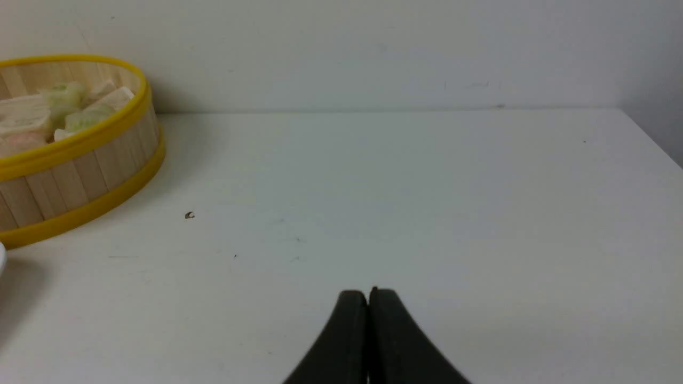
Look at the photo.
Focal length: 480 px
Please report the distance between the lens and the point at 405,184. Answer in a sentence. Seen from the camera, the point at 405,184 lies at a depth of 43.9 centimeters.
Determine the distance from the point at 408,166 to the point at 553,285. Answer in a sentence. The 3D distance between the point at 408,166 and the point at 553,285 comes to 18.1 centimeters.
What's the z-distance of the point at 522,93 from the camera? Answer in a sentence. The range from the camera to the point at 522,93 is 55.0 centimeters.
Measure how far the point at 378,242 and the point at 405,184 are from each other. Answer in a sentence. The 3D distance between the point at 378,242 and the point at 405,184 comes to 8.5 centimeters.
Which lies at the greater depth: the point at 408,166 or the point at 553,285? Answer in a sentence. Of the point at 408,166 and the point at 553,285, the camera is farther from the point at 408,166.
What distance separates the point at 522,93 from the point at 100,110? Answer in a sentence. The actual distance between the point at 522,93 and the point at 100,110 is close to 44.6 centimeters.
In this photo, does the point at 20,297 lie less than 80 centimeters from the point the shot was taken from? Reply YES or NO. YES
Please tell me the depth of the point at 378,242 as seen from the camera. Answer in a sentence. The point at 378,242 lies at roughly 37.4 centimeters from the camera.
